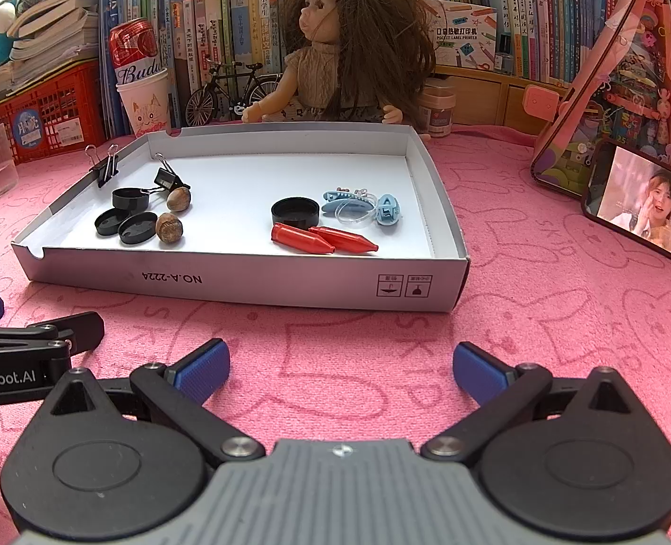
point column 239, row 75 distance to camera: 43.7 cm
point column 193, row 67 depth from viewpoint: 43.6 cm
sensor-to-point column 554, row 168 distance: 29.3 cm
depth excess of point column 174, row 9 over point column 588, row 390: 30.7 cm
